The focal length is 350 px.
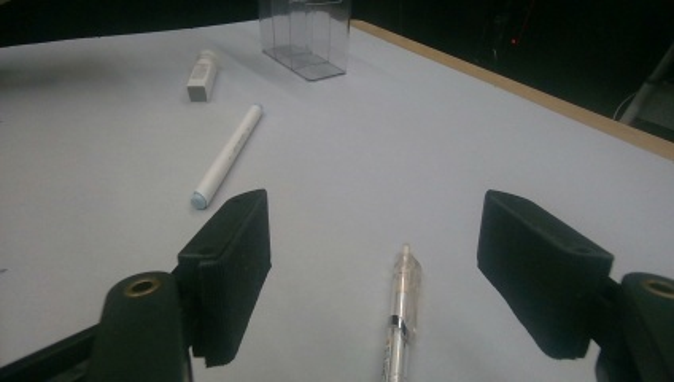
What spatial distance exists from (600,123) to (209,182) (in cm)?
45.7

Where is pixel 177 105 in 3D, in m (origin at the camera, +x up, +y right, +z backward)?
(0.087, -0.164, -0.353)

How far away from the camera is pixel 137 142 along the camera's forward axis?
0.298 meters

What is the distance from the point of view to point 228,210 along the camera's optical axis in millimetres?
85

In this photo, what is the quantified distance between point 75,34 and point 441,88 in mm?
532

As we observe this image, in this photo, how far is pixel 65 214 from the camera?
22.8 centimetres

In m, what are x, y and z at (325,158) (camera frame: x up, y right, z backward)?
(0.028, -0.011, -0.299)

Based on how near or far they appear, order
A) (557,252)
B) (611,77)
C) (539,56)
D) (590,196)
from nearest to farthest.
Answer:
1. (557,252)
2. (590,196)
3. (611,77)
4. (539,56)

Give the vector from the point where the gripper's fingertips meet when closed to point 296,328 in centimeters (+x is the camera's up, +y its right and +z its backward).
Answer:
(-6.5, -3.0, -6.7)

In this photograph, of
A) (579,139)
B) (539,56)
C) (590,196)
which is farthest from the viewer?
(539,56)

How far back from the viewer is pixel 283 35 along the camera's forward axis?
1.383 ft

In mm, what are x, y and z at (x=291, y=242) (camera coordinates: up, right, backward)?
(-34, -30, -224)

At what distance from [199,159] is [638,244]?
33.6cm

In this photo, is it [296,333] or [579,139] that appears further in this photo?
[579,139]

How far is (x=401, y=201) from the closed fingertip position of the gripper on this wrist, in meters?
0.156

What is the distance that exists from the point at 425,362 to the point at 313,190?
0.142 meters

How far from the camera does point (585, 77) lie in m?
1.542

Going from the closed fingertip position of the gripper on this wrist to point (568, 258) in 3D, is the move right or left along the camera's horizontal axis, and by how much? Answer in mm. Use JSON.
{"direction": "right", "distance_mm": 37}

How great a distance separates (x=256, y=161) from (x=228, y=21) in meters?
0.467

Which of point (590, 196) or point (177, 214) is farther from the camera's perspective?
point (590, 196)

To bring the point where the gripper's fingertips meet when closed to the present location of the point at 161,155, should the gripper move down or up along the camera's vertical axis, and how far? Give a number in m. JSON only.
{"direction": "up", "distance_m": 0.036}

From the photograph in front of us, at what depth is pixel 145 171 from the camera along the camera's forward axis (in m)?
0.269

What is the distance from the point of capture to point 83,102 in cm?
34.3

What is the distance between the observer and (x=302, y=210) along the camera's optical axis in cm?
24.7

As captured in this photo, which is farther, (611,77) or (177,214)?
(611,77)

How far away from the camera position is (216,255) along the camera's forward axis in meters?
0.065

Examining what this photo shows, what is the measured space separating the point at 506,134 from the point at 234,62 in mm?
340
